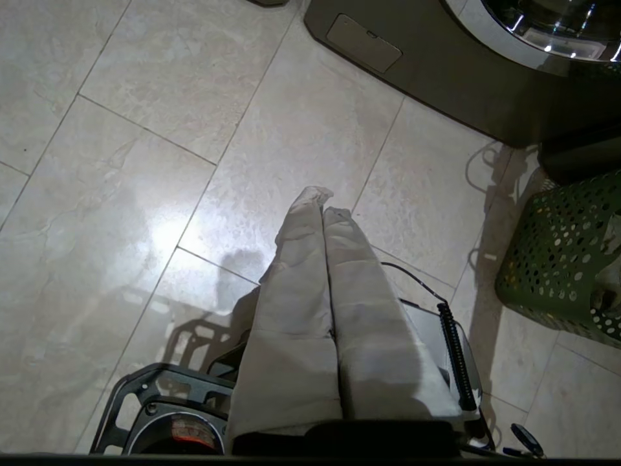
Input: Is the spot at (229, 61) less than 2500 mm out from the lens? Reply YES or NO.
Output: YES
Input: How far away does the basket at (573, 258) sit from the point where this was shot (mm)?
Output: 934 mm
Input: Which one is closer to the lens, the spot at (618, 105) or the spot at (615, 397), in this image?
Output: the spot at (618, 105)
